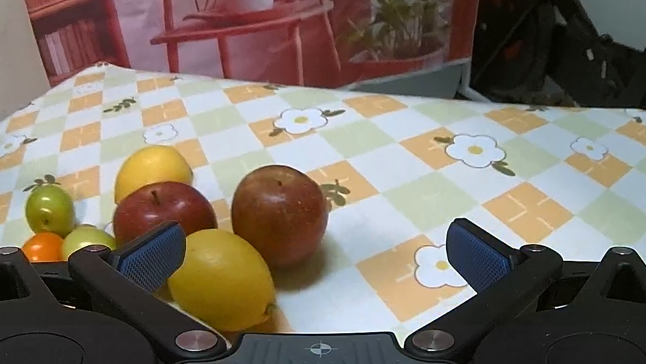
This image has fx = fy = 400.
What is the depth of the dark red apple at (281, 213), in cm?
24.3
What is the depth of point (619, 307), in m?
0.053
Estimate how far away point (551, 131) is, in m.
0.362
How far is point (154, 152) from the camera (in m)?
0.291
